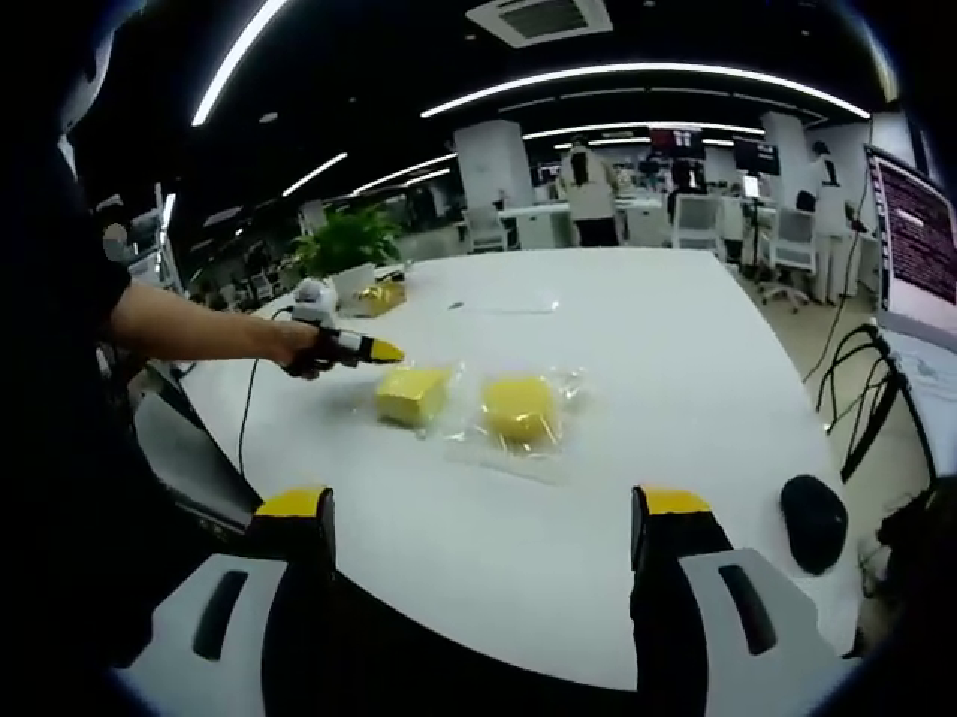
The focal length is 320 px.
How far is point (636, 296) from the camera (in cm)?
61.6
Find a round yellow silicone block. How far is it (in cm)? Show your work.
Location: (519, 404)
Endpoints: (485, 410), (555, 410)
Size in the image = 555 - 485 = 70 px
True size ~ 7.5 cm
Depth = focal length * true size / size in the image = 320 * 7.5 / 70 = 34.3 cm
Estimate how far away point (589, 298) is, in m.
0.657
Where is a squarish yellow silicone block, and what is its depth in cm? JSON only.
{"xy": [410, 395], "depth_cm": 38.5}
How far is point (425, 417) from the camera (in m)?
0.392
